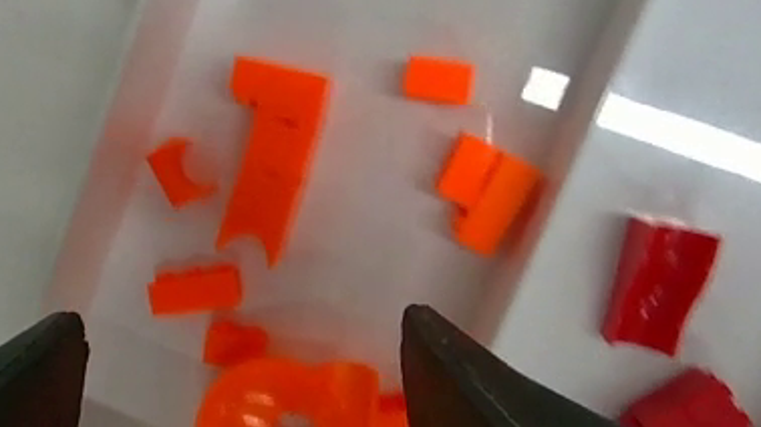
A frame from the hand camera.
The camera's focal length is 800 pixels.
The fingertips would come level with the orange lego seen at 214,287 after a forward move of 43 millimeters.
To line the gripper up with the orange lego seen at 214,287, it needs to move 9 millimeters left.
